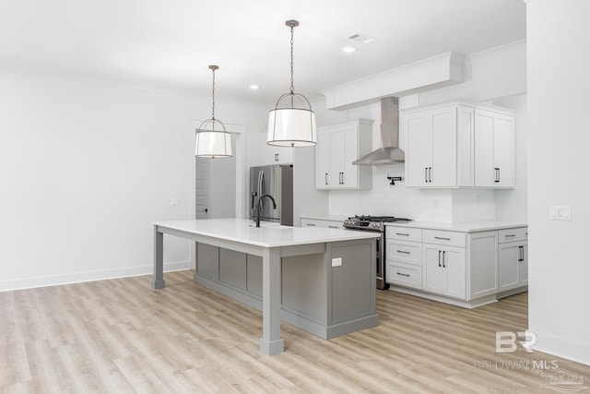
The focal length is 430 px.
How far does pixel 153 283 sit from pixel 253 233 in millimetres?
2223

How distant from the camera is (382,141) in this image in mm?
5906

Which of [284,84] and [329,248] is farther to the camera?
[284,84]

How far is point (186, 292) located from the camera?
17.3ft

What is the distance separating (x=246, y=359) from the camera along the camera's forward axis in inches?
124

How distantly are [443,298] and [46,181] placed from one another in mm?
5081

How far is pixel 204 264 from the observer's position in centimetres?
563

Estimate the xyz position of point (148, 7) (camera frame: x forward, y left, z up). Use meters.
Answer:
(3.65, 1.23, 1.59)

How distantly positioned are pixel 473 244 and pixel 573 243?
1406 mm

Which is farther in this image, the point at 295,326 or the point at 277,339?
the point at 295,326

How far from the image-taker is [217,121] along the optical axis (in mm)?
6750

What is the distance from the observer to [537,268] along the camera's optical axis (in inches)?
130

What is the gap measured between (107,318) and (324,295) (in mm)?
2126

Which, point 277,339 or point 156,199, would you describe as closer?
point 277,339

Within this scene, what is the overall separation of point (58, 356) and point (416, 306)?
10.9ft

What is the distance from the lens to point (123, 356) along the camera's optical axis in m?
3.18

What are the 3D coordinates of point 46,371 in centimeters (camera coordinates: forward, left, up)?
(292, 167, -117)

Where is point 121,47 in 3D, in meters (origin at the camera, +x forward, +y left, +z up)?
(4.66, 1.87, 1.60)

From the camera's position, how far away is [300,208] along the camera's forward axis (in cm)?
674

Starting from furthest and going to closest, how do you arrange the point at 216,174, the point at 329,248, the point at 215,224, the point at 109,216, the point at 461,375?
the point at 216,174
the point at 109,216
the point at 215,224
the point at 329,248
the point at 461,375

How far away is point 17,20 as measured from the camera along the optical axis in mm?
3949

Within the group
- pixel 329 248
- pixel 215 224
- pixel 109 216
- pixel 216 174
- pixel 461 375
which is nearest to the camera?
pixel 461 375

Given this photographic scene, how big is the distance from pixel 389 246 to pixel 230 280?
1.95 m
